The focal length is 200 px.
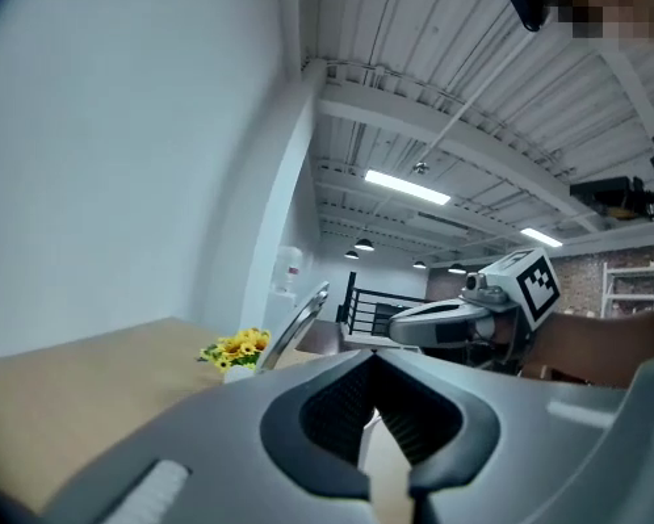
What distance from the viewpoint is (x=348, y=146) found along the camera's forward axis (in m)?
2.643

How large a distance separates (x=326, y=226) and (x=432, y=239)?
2.580 m

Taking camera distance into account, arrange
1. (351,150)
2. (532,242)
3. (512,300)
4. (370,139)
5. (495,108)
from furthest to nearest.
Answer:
1. (532,242)
2. (351,150)
3. (370,139)
4. (495,108)
5. (512,300)

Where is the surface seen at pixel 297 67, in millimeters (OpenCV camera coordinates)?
(-303, -1511, 1166)

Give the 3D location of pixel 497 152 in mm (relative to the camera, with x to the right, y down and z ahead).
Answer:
(1845, -1203, 1499)

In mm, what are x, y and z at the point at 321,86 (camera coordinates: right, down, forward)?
(-122, -1650, 1482)

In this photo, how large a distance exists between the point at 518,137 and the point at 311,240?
418.6 cm

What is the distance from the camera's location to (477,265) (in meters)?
4.127

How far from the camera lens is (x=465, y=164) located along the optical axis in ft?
7.182

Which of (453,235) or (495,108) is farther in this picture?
(453,235)

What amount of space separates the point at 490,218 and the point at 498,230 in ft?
1.110

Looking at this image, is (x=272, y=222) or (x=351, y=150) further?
(x=351, y=150)

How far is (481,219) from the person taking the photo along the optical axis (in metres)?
3.408

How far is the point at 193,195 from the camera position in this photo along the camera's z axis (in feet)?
2.898

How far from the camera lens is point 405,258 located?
4749 millimetres

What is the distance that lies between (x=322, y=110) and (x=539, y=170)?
2.806 metres

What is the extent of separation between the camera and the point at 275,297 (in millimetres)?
1884

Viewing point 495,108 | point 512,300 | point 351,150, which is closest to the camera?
point 512,300

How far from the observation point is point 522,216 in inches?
110.73

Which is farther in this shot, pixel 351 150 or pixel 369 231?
pixel 369 231

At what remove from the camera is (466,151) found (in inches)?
61.12

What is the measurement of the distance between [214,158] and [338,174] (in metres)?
2.843

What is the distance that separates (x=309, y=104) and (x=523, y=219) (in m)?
4.655
